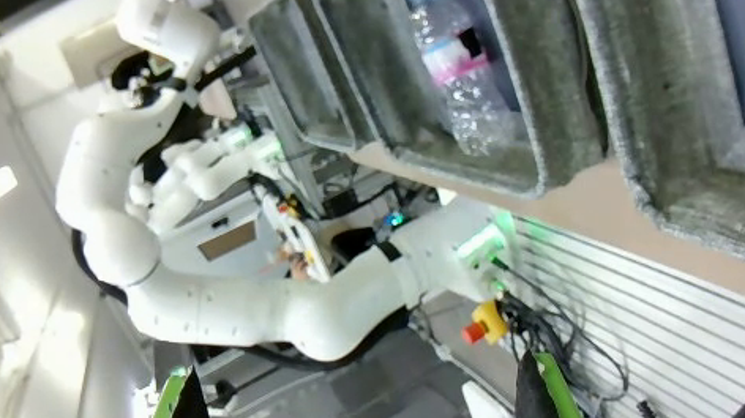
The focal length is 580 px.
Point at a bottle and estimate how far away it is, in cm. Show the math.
Pixel: (477, 114)
Opposite edges: (431, 74), (484, 51)
Span in the image = sqrt((484 - 431)^2 + (74 - 51)^2) = 58 px
True span: about 5.0 cm
Distance from the camera = focal length * true span / span in the image = 580 * 5.0 / 58 = 50.0 cm
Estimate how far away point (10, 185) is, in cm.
436.1
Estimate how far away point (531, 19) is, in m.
0.344
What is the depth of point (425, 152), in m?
0.583
